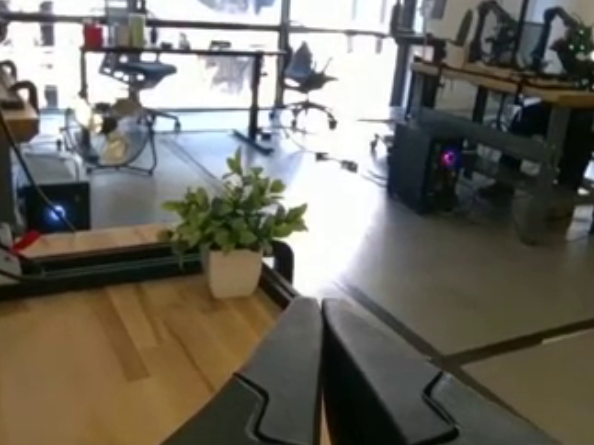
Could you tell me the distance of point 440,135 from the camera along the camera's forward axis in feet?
11.879

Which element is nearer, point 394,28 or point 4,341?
point 4,341

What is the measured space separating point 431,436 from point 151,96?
4.984 meters

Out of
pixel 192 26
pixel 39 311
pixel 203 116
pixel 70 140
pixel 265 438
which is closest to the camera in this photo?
pixel 265 438

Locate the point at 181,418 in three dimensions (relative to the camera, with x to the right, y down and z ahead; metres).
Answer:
(-0.103, 0.173, 0.525)

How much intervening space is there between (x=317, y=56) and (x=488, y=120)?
1783mm

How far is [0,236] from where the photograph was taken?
73.8 centimetres

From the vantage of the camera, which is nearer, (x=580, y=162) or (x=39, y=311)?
(x=39, y=311)

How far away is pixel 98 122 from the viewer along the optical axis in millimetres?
3996

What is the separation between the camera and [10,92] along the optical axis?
1.778 meters

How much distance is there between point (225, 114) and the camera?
16.716 feet

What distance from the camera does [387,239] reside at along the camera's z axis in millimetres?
3303

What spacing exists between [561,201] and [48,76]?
3417mm

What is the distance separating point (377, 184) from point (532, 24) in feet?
4.573

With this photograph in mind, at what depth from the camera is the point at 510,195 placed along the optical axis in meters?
3.980

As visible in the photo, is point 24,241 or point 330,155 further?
point 330,155

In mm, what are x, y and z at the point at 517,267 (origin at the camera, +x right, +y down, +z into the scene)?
(1129, 231, 3100)

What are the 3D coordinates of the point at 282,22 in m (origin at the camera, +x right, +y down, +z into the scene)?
(-0.126, -1.658, 4.977)

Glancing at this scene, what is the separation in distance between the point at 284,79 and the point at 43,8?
1.965 m

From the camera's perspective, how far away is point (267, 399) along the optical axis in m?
0.068

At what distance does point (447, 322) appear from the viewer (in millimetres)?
2523

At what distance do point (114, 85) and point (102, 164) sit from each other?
0.677 metres

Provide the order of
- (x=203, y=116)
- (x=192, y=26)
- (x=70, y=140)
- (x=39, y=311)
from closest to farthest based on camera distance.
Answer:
(x=39, y=311)
(x=70, y=140)
(x=192, y=26)
(x=203, y=116)
